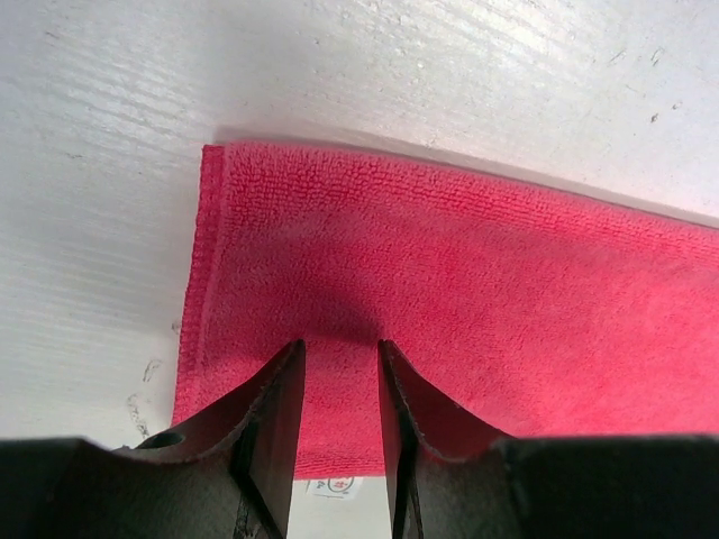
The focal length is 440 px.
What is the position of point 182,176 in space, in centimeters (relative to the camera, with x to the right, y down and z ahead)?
(-5.0, -2.6, 11.8)

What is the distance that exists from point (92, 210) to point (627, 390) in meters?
0.223

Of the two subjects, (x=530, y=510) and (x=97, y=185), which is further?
(x=97, y=185)

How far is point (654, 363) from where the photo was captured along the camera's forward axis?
0.629 ft

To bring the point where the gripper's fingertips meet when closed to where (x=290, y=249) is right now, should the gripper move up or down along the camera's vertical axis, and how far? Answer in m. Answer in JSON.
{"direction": "up", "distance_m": 0.031}

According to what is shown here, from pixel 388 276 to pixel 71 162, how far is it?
9.2 cm

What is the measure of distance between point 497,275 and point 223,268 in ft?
0.291

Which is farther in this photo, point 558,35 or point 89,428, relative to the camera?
point 89,428

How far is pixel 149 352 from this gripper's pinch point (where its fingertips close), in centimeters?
6.6

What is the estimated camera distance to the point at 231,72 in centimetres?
10.7

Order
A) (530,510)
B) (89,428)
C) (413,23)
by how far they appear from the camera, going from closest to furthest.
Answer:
(530,510) → (413,23) → (89,428)

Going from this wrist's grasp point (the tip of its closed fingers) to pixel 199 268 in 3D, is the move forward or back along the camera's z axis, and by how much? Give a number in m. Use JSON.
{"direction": "back", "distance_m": 0.021}

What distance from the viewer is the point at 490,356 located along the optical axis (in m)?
0.170

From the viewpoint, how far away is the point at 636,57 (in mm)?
122

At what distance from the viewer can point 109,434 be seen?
16.6 centimetres

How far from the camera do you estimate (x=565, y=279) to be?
0.508 ft

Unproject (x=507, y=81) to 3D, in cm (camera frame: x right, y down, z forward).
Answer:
(3.8, -5.3, 11.9)

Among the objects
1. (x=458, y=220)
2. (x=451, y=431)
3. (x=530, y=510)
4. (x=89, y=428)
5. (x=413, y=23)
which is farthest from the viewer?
(x=89, y=428)

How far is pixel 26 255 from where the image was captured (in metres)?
0.122

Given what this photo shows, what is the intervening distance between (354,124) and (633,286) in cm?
12.3

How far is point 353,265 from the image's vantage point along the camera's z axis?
5.34 inches

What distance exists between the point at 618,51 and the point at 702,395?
0.598 feet

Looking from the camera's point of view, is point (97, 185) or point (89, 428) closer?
point (97, 185)

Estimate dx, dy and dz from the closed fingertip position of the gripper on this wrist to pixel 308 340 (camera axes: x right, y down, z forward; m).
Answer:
(-0.012, -0.001, 0.002)

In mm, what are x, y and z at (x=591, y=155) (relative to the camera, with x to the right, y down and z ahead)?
(70, -37, 136)

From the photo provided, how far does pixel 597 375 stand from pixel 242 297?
153mm

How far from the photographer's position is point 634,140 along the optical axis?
0.136 m
